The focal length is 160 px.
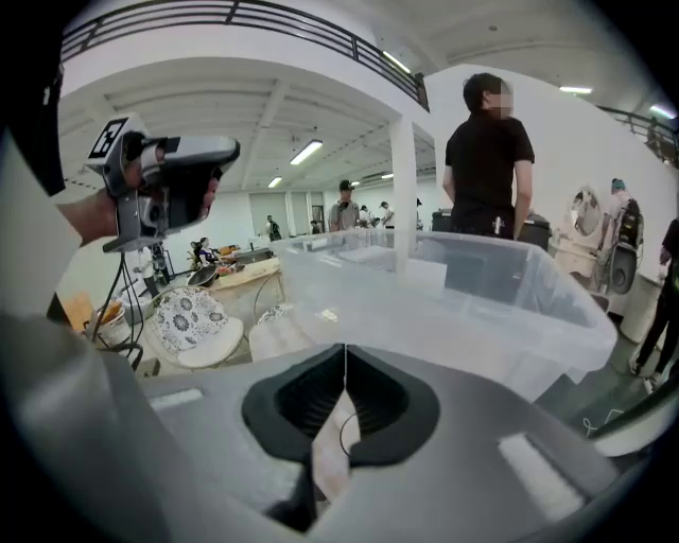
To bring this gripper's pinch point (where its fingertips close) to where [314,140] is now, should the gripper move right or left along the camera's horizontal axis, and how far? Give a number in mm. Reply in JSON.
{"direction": "left", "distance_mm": 450}

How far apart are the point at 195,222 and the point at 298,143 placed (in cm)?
361.2

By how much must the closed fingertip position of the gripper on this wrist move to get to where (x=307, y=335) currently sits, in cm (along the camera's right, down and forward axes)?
(-10.5, 16.1, 36.7)

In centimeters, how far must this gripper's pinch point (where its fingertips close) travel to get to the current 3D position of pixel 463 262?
47.4

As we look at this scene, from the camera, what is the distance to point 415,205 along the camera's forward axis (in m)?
2.031

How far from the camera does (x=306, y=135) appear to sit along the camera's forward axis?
95.43 inches

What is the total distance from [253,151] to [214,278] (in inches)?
95.73

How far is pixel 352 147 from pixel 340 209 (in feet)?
6.629

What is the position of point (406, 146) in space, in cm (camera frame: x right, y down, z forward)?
(84.4, -159.8, 174.3)

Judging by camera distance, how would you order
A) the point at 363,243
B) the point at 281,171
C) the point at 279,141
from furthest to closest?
1. the point at 281,171
2. the point at 279,141
3. the point at 363,243

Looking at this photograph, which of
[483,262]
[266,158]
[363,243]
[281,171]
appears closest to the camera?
[483,262]

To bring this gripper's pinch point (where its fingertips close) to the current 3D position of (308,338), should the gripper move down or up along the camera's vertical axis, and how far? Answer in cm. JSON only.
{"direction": "down", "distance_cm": 16.6}

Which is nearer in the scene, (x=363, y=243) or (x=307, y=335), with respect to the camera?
(x=307, y=335)

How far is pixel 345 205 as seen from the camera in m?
2.047

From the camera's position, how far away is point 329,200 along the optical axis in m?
5.396

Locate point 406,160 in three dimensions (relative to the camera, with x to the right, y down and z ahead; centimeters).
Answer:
(83.6, -140.3, 179.2)

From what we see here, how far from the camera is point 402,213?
6.719 ft

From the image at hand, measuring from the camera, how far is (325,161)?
3741 mm

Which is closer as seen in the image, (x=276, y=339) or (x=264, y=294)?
(x=276, y=339)

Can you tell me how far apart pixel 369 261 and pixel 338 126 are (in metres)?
2.850

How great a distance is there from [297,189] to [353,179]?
80.40 inches

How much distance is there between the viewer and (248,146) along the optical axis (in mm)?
2411

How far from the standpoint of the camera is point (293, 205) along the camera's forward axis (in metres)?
5.151

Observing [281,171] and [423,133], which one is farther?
[281,171]

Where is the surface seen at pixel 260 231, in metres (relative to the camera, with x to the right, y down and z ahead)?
(-2.944, -1.281, 5.277)

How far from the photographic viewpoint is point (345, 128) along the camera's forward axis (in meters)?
2.324

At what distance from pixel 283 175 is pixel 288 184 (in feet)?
1.131
